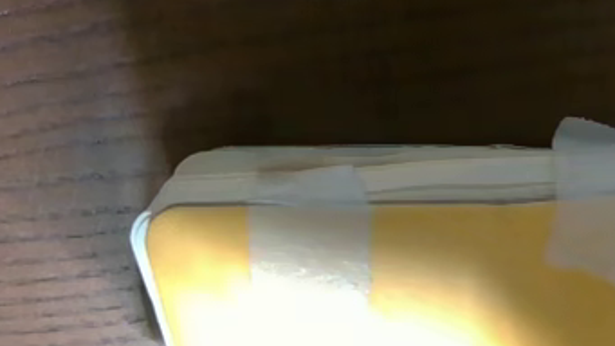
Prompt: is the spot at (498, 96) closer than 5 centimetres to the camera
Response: no

